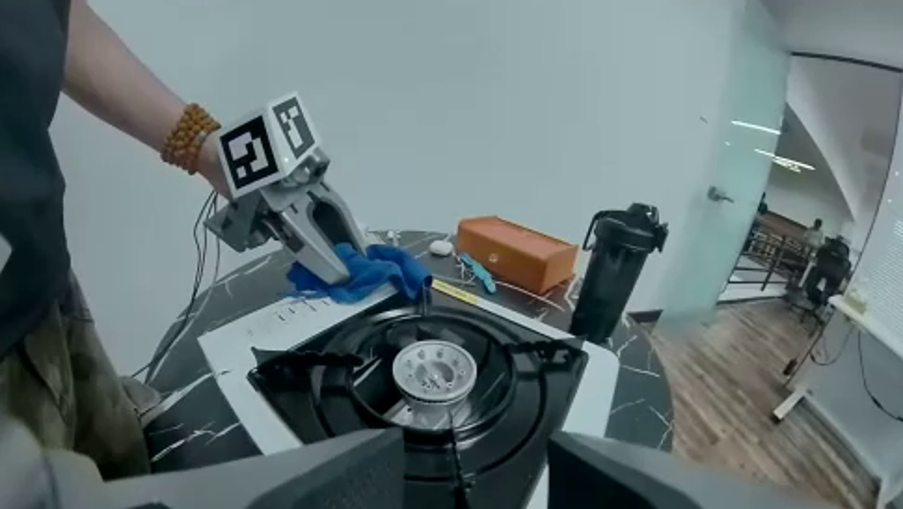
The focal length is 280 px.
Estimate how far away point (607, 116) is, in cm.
108.5
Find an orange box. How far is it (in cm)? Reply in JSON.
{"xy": [520, 256], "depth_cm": 54.6}
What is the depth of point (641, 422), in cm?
29.2
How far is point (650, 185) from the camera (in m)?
1.339
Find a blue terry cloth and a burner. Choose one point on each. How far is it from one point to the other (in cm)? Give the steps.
Blue terry cloth: pixel (384, 261), depth ~ 29.7 cm
Burner: pixel (479, 392), depth ~ 21.3 cm
Difference across the image ~ 15.4 cm
Depth difference = 29.7 - 21.3 = 8.4 cm
Total distance = sqrt(difference across the image**2 + depth difference**2) = sqrt(15.4**2 + 8.4**2) = 17.5 cm
